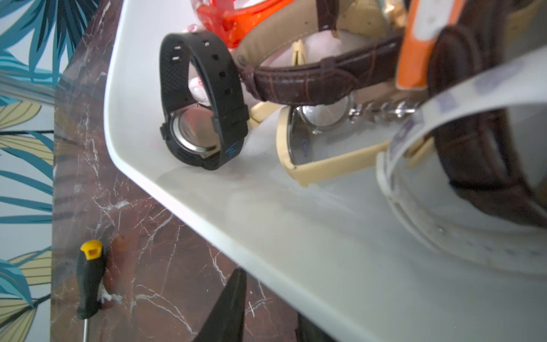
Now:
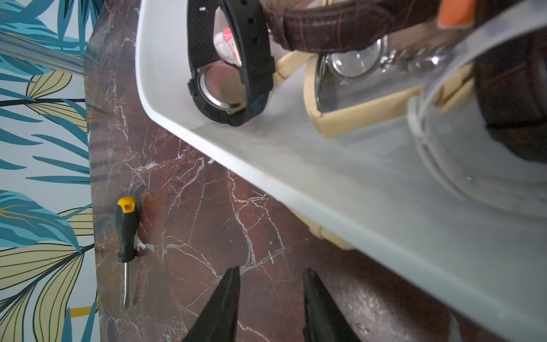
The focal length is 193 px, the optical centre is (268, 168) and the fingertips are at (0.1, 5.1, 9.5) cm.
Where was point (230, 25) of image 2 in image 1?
[201, 78]
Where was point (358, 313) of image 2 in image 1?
out of view
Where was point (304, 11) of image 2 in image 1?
[273, 69]
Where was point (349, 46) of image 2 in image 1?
[318, 101]
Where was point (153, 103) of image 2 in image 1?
[118, 148]
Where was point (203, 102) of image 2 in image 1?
[175, 146]
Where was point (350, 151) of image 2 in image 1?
[327, 197]
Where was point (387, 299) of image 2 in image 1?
out of view
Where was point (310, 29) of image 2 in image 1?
[280, 85]
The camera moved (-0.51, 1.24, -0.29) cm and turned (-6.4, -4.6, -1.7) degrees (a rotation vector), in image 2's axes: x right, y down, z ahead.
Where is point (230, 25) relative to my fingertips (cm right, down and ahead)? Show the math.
Match in image 1: (201, 78)
Lens distortion: small, but non-square pixels can throw off triangulation
Depth ≈ 9.2 cm
Right of the camera ≈ -1.8 cm
Down from the camera ≈ -6.4 cm
From the fingertips = (right, down, depth) - fingertips = (-1.8, -6.4, 9.2) - (0.1, 5.1, 9.5) = (-1.9, -11.5, -0.3) cm
Between the fingers? no
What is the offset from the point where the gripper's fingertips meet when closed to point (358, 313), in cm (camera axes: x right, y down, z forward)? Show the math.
Match in image 1: out of view, so can't triangulate
Depth ≈ 11.0 cm
Right of the camera ≈ 5.2 cm
Down from the camera ≈ 7.8 cm
From the fingertips = (right, down, depth) - fingertips = (5.2, 7.8, 11.0) - (0.1, 5.1, 9.5) = (5.1, 2.7, 1.5) cm
Between the fingers? no
